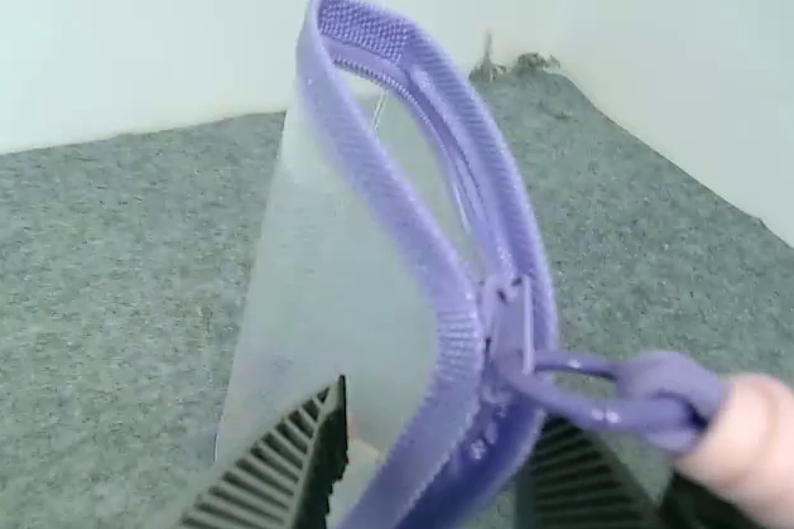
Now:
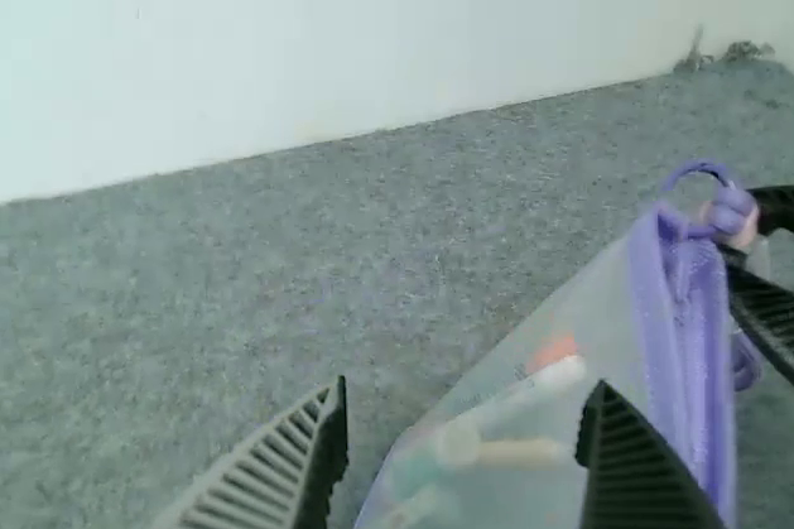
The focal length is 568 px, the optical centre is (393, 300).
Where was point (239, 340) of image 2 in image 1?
out of view
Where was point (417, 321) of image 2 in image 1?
[166, 404]
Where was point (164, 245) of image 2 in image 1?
out of view
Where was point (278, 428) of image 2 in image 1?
on the gripper
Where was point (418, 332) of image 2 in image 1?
[167, 422]
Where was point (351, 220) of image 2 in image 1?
[72, 260]
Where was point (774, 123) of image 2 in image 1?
[566, 137]
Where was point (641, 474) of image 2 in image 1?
on the gripper
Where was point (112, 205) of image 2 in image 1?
out of view
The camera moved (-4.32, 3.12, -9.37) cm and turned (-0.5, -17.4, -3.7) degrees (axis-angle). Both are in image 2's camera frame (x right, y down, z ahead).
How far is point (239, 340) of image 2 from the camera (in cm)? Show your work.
In image 1: out of view, so can't triangulate
Depth ≈ 39.1 cm
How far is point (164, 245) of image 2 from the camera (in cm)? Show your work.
In image 1: out of view, so can't triangulate
Depth ≈ 44.7 cm
